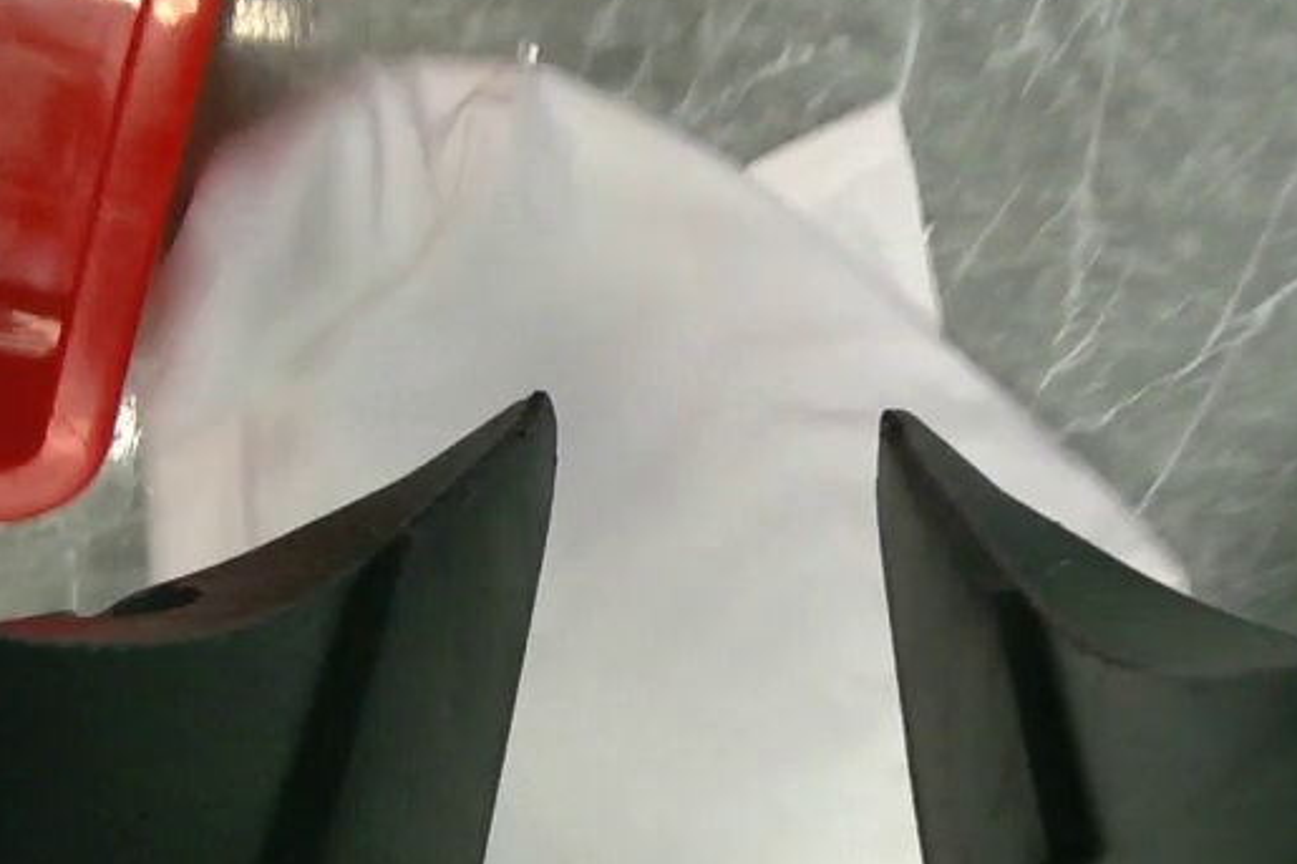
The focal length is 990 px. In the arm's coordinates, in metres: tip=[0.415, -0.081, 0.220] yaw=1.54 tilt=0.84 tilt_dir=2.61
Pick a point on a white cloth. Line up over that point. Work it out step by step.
White cloth: pixel (452, 240)
Spot straight below the gripper: (448, 270)
Offset right in the picture ≈ 0.002 m
Offset up in the picture ≈ 0.010 m
Picture right, in the arm's axes = (cos(yaw), sin(yaw)) = (cos(1.54), sin(1.54)) = (0.031, 1.000)
Picture up, in the arm's axes = (-sin(yaw), cos(yaw)) = (-1.000, 0.031)
Move = offset right × picture right + offset up × picture up = 0.002 × (0.031, 1.000) + 0.010 × (-1.000, 0.031) = (-0.010, 0.002) m
New position = tip + move = (0.415, -0.081) + (-0.010, 0.002) = (0.405, -0.079) m
Distance to move = √((-0.010)² + 0.002²) = 0.010 m
Already lined up (within 0.02 m)? 0.010 < 0.02, so yes
